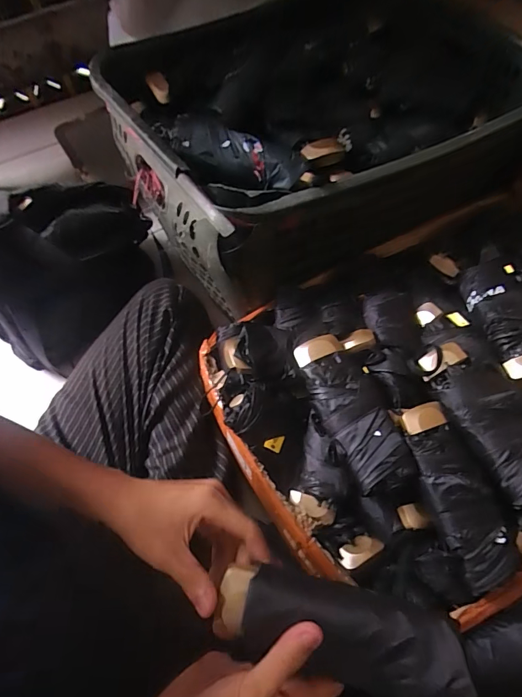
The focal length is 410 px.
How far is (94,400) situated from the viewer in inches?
21.06

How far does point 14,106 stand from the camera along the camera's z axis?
3.413 feet

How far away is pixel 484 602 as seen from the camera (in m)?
0.375

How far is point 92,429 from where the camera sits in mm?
525

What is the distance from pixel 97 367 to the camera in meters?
0.552

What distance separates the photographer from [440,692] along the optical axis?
26.4cm

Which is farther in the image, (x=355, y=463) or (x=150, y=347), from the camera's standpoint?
(x=150, y=347)

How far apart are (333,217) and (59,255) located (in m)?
0.380

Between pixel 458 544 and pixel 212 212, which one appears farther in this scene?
pixel 212 212

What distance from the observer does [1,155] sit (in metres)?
0.997

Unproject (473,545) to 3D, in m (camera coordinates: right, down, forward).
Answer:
(0.191, 0.177, 0.364)

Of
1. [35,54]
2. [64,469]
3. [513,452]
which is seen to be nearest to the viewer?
[64,469]

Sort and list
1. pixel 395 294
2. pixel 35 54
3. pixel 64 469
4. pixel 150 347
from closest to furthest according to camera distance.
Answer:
pixel 64 469, pixel 395 294, pixel 150 347, pixel 35 54

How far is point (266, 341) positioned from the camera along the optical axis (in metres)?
0.469

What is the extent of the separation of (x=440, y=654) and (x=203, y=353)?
1.201 ft

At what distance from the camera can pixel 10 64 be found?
80.1 cm

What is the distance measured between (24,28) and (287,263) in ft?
2.493

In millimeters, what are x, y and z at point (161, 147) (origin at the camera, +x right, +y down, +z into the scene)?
(-107, -219, 457)

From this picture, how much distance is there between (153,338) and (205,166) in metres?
0.230

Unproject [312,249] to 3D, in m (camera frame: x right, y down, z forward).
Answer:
(0.066, -0.126, 0.527)

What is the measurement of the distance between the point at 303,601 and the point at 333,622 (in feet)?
0.077

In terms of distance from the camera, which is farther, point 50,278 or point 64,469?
point 50,278

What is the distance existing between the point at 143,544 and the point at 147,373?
26.7cm
